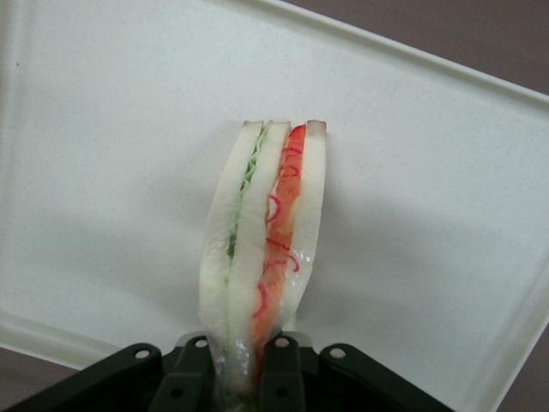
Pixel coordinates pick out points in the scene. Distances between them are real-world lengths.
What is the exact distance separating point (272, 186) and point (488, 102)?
142mm

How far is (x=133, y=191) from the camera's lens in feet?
0.709

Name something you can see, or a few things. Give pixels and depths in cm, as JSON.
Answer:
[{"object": "sandwich", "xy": [266, 248], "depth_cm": 14.1}]

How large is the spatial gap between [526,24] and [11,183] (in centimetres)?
32.7

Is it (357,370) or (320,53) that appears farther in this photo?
(320,53)

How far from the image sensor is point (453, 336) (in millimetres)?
230

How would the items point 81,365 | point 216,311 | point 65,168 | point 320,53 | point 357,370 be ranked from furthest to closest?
1. point 81,365
2. point 65,168
3. point 320,53
4. point 216,311
5. point 357,370

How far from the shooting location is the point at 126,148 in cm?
21.0

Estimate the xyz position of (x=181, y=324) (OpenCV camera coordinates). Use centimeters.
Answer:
(-6.8, 8.2, 23.7)

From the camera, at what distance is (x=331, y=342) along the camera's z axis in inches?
9.26

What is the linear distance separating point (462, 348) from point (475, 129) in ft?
0.491

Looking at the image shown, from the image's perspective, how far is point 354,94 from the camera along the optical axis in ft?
0.645

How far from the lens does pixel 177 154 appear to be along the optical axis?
8.24 inches

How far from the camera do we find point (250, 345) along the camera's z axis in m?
0.123

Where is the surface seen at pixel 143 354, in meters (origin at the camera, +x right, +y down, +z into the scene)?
(-0.043, 0.047, 0.108)

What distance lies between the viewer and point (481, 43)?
0.188 m

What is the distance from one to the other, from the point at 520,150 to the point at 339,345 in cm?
17.4

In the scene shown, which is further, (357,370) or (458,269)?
(458,269)
